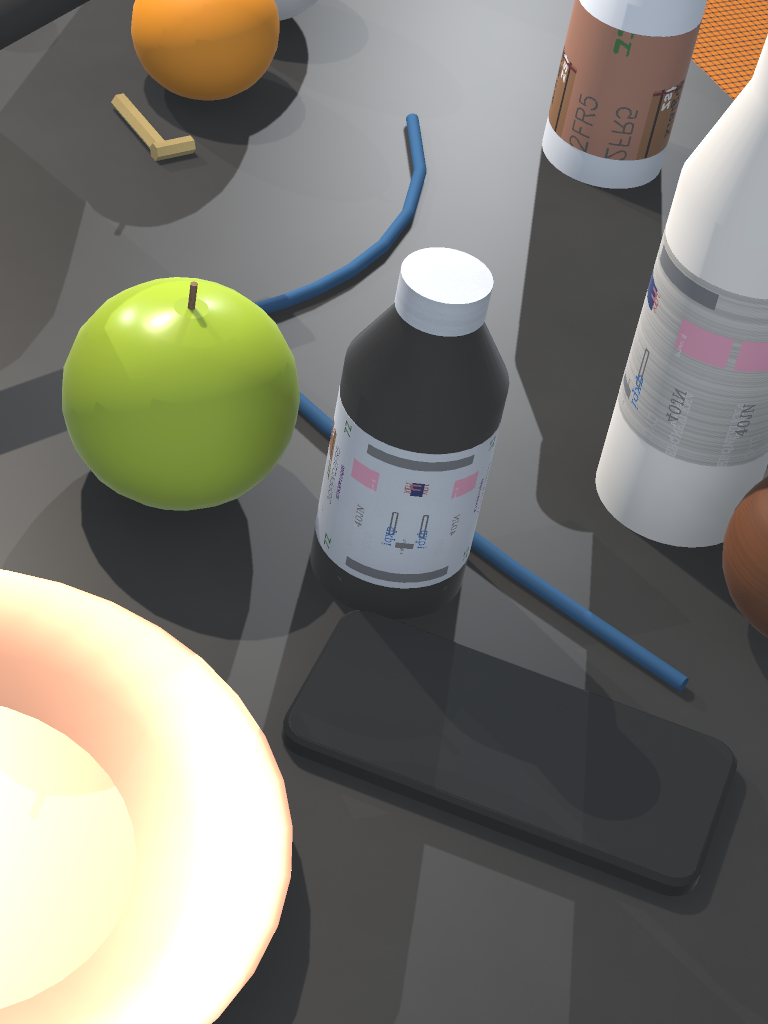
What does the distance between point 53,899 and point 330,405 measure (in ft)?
0.86

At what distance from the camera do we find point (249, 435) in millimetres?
786

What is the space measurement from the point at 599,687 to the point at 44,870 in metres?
0.21

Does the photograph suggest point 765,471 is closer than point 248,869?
No

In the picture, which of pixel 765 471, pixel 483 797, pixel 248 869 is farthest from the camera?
pixel 765 471

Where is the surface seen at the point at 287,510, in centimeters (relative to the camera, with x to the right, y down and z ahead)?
(-3.5, -0.1, 83.6)

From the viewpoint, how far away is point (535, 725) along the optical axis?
30.06 inches

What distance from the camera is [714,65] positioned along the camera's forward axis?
2.78 m

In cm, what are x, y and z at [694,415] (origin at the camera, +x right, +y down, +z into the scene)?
(10.9, -3.4, 81.3)

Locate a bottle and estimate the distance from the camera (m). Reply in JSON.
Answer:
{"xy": [412, 442], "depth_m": 0.749}

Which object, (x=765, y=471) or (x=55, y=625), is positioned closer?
(x=55, y=625)

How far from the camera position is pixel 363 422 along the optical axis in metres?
0.75

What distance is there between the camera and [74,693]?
0.74 m

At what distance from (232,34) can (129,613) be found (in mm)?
330

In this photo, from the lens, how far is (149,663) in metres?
0.75

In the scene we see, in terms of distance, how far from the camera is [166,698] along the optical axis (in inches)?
29.14

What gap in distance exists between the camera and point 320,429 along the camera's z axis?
869mm

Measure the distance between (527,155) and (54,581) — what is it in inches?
14.49
